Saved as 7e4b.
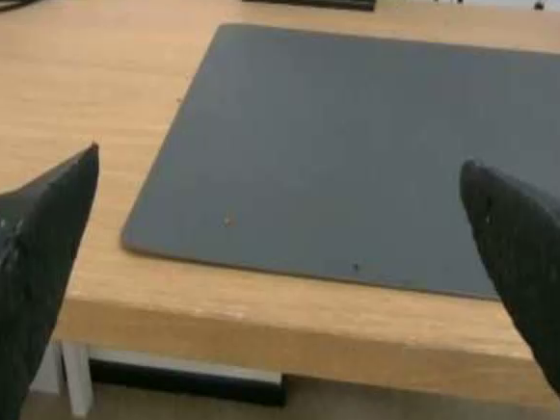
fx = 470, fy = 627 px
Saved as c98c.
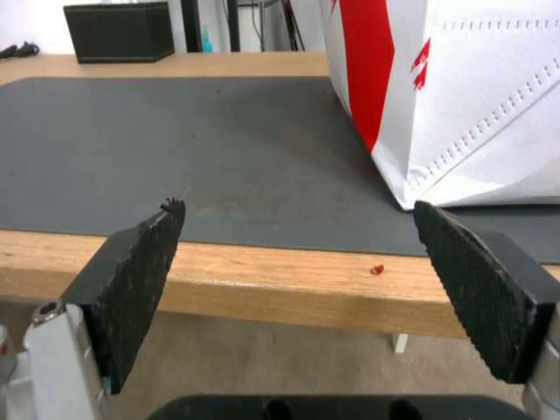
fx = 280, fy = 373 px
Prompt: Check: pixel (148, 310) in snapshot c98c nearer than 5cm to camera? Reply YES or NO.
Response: NO

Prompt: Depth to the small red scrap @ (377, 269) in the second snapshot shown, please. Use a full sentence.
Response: The small red scrap @ (377, 269) in the second snapshot shown is at a depth of 18.8cm.

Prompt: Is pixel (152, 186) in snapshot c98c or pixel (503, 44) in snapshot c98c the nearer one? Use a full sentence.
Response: Between pixel (152, 186) in snapshot c98c and pixel (503, 44) in snapshot c98c, the one closer to the camera is pixel (503, 44) in snapshot c98c.

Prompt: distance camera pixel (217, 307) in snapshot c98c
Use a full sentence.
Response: The depth of pixel (217, 307) in snapshot c98c is 18.7cm.

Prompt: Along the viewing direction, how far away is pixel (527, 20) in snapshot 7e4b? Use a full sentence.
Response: The camera sees pixel (527, 20) in snapshot 7e4b at a depth of 72.3cm.

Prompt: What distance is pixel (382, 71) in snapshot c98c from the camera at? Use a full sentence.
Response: The distance between the lens and pixel (382, 71) in snapshot c98c is 21.5cm.

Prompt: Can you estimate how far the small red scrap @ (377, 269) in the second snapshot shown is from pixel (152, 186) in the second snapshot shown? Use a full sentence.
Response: Pixel (152, 186) in the second snapshot shown and the small red scrap @ (377, 269) in the second snapshot shown sit about 20.8cm from each other.

